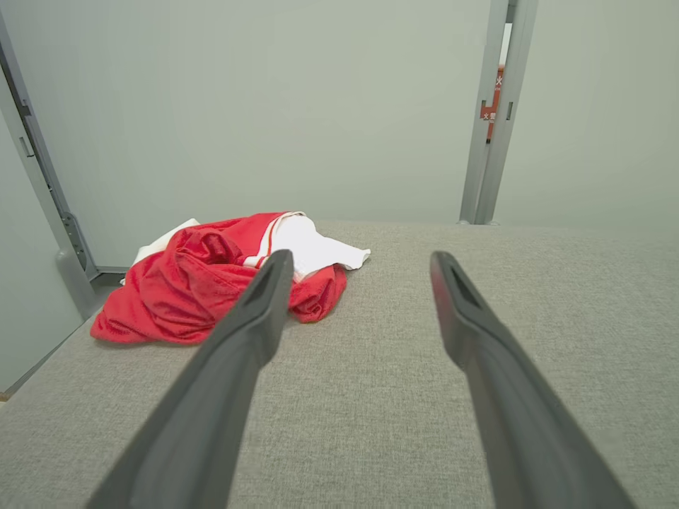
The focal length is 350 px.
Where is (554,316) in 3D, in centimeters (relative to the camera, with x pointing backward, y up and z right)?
(-29.2, -5.4, 18.7)

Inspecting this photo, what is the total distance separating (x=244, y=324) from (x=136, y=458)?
31 mm

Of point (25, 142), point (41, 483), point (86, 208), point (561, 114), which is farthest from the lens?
point (86, 208)

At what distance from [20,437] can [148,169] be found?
26.81 inches

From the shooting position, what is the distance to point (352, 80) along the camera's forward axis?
66.1 centimetres

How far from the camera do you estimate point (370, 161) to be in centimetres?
73.6

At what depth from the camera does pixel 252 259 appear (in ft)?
1.018

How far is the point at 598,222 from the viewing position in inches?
29.55

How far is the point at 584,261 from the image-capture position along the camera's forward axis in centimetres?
37.2

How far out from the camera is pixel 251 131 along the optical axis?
0.728 meters

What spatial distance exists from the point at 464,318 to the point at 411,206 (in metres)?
0.722

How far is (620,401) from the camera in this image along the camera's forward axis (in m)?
0.223

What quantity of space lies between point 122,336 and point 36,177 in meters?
0.531

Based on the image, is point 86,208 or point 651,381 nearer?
point 651,381

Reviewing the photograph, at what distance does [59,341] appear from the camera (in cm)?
68.2

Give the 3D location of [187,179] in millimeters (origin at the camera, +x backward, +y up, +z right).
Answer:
(-793, 173, -346)

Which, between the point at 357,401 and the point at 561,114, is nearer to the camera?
the point at 357,401

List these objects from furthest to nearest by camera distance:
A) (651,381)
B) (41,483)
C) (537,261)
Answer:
1. (537,261)
2. (651,381)
3. (41,483)

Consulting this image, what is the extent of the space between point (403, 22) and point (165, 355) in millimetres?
651

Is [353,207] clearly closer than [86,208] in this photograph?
Yes

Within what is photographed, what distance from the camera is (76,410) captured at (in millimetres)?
244

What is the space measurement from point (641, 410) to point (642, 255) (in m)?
0.253

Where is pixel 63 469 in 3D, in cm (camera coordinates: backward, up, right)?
(-20.9, -13.1, -16.8)
